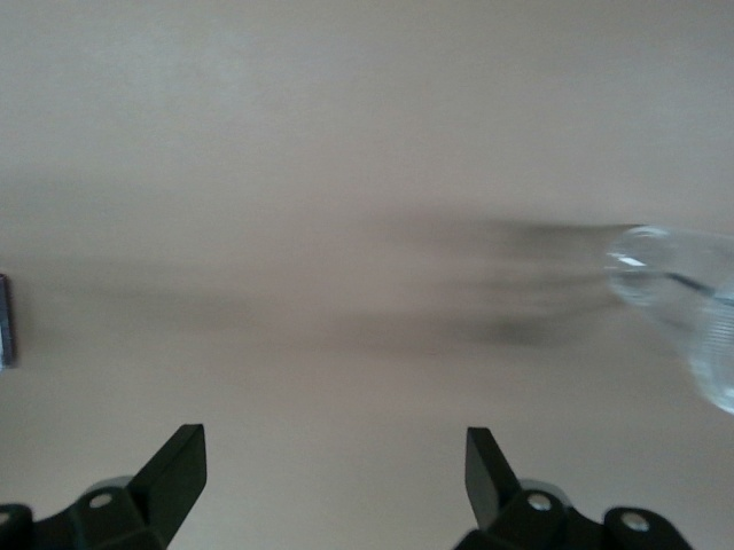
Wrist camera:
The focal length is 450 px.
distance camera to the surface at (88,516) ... 10.0 cm
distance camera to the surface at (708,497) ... 41.8 cm
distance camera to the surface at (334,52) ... 31.4 cm
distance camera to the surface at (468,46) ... 31.1 cm
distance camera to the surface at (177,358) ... 38.5 cm
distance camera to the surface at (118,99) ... 32.5 cm
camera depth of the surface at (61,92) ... 32.5 cm
